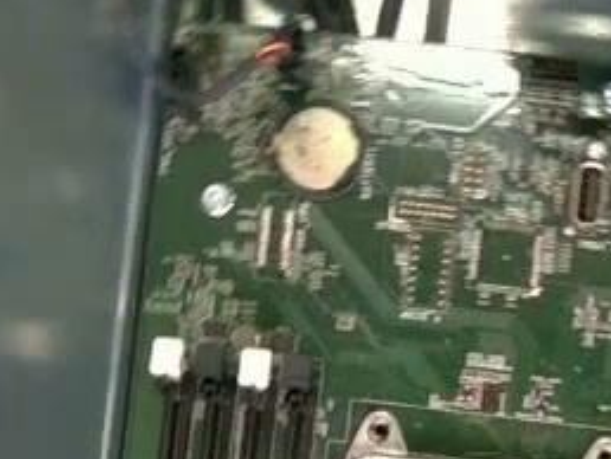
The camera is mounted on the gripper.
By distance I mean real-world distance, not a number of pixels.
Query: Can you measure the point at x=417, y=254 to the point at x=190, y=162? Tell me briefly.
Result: About 6.1 centimetres, straight-line.
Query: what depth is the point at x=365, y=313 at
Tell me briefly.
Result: The point at x=365, y=313 sits about 23.0 centimetres away.
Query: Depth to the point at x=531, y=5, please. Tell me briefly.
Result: It's roughly 25.0 centimetres from the lens.
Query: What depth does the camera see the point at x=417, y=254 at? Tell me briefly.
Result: Close to 23.1 centimetres.
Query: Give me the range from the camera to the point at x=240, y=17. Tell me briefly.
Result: 26.3 centimetres or so.
